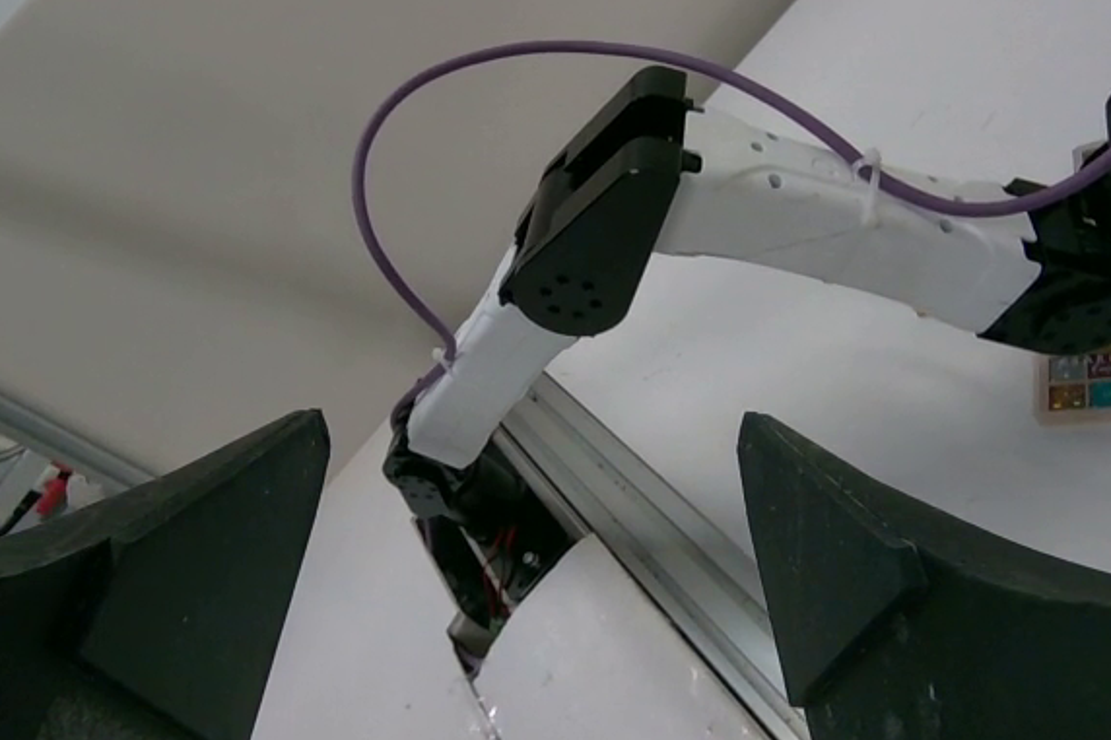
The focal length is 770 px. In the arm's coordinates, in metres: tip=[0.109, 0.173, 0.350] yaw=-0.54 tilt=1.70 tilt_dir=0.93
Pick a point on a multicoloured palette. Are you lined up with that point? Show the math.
Multicoloured palette: pixel (1104, 379)
Where the gripper would land if lowered straight down: below the picture
Error right in the picture ≈ 0.122 m
Error up in the picture ≈ 0.200 m
Picture right, in the arm's axes = (cos(yaw), sin(yaw)) = (cos(-0.54), sin(-0.54)) = (0.858, -0.514)
Picture up, in the arm's axes = (-sin(yaw), cos(yaw)) = (0.514, 0.858)
Move = error right · picture right + error up · picture up = 0.122 · (0.858, -0.514) + 0.200 · (0.514, 0.858) = (0.207, 0.109) m
Goal = tip + move = (0.109, 0.173) + (0.207, 0.109) = (0.316, 0.282) m
Length of the move = √(0.207² + 0.109²) = 0.234 m
Lined up (within 0.02 m)? 0.234 ≥ 0.02, so no
